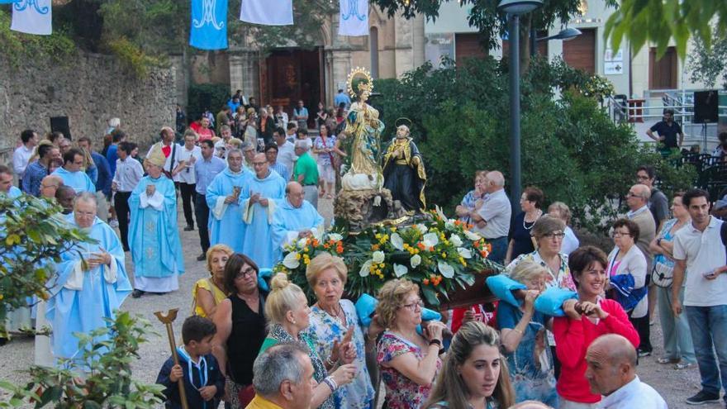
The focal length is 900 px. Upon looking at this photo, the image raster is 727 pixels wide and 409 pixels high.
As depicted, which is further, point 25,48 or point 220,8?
point 25,48

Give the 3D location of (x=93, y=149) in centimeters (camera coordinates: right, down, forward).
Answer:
(-711, -146, 2359)

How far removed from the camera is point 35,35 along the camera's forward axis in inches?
816

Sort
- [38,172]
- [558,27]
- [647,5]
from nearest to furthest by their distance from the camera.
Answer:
1. [647,5]
2. [38,172]
3. [558,27]

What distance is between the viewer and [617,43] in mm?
2809

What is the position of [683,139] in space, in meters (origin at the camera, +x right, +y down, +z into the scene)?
(8.79, -1.79, 24.59)

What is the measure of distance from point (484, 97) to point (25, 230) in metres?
10.7

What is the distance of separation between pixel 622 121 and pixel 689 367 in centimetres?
652

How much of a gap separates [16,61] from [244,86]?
1625cm

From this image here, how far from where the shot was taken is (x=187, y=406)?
5.63 metres

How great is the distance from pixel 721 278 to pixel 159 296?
7.04m

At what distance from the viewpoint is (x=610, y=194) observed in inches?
522

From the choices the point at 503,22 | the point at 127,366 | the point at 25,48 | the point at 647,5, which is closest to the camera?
the point at 647,5

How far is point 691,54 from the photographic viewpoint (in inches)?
1196

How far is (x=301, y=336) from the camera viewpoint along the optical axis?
5.30m

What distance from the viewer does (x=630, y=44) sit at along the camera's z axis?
9.43ft

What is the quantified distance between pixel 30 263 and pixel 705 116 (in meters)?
21.1

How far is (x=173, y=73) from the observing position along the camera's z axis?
2966cm

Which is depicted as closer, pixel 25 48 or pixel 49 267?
pixel 49 267

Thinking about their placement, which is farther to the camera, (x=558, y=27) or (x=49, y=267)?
(x=558, y=27)

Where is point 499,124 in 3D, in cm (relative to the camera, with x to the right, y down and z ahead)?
(200, -118, 1316)

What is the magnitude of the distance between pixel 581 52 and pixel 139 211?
26989mm

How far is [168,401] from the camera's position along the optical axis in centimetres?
565
